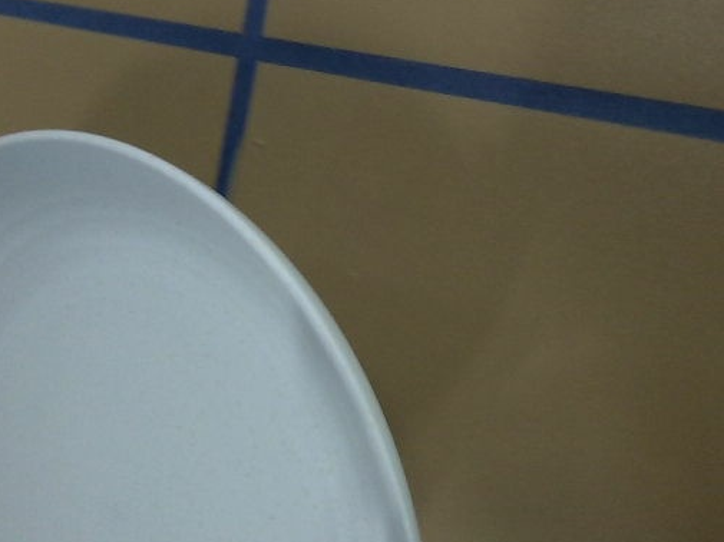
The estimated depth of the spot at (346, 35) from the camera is 25 cm.
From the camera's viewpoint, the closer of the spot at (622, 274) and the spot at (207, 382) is the spot at (207, 382).
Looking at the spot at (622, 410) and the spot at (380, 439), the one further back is the spot at (622, 410).
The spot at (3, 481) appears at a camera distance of 22 cm.
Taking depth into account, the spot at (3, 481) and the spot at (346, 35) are 20 cm apart.
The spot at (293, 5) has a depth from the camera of 26 cm.
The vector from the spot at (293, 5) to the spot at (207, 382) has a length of 15 cm.
